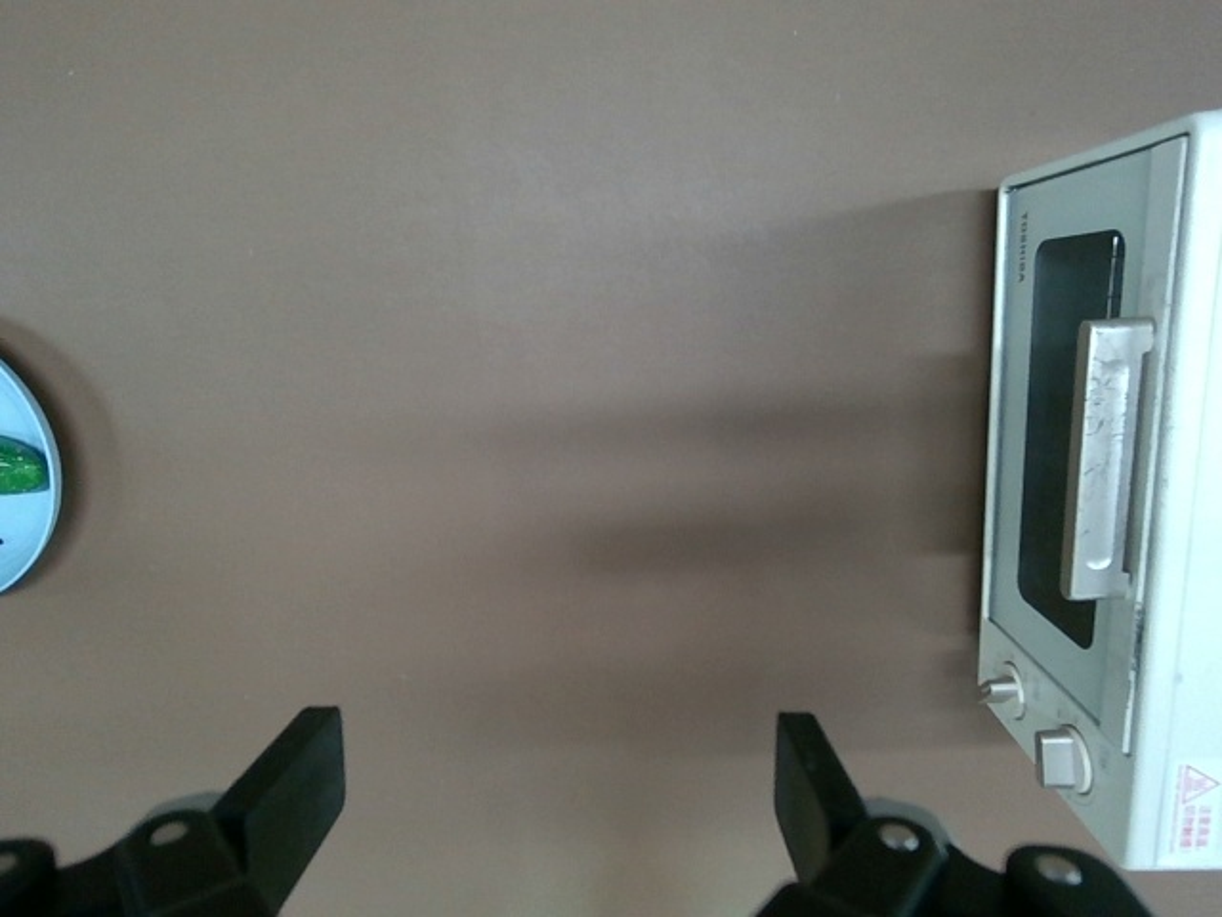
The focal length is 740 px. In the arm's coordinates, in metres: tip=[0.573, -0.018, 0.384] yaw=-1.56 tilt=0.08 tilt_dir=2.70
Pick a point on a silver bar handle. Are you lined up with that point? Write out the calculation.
Silver bar handle: pixel (1114, 344)
Where the gripper would land: (626, 426)
Error right in the image ~ 0.227 m
Error up in the image ~ 0.064 m
Image right, in the arm's axes = (cos(yaw), sin(yaw)) = (cos(-1.56), sin(-1.56)) = (0.011, -1.000)
Image up, in the arm's axes = (-sin(yaw), cos(yaw)) = (1.000, 0.011)
Move = error right * image right + error up * image up = 0.227 * (0.011, -1.000) + 0.064 * (1.000, 0.011) = (0.066, -0.226) m
New position = tip + move = (0.573, -0.018) + (0.066, -0.226) = (0.639, -0.244) m
Length of the move = sqrt(0.066**2 + (-0.226)**2) = 0.235 m
Lined up (within 0.02 m)? 0.235 >= 0.02, so no
